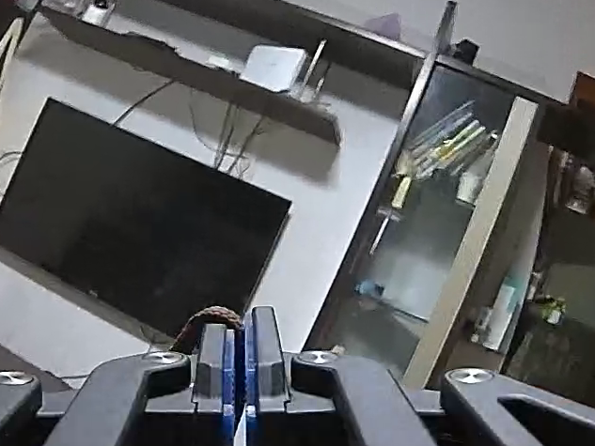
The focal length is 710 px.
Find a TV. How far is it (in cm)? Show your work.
Pixel: (145, 229)
Edge pixels: (103, 303), (169, 150)
Apparent span = √((169 − 103)² + (303 − 150)²) = 167 px
Physical span ≈ 60.5 cm
Depth = focal length × physical span / apparent span = 710 × 60.5 / 167 = 257.2 cm
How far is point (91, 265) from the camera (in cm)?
250.7
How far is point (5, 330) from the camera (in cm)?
254.5
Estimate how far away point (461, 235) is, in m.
2.060
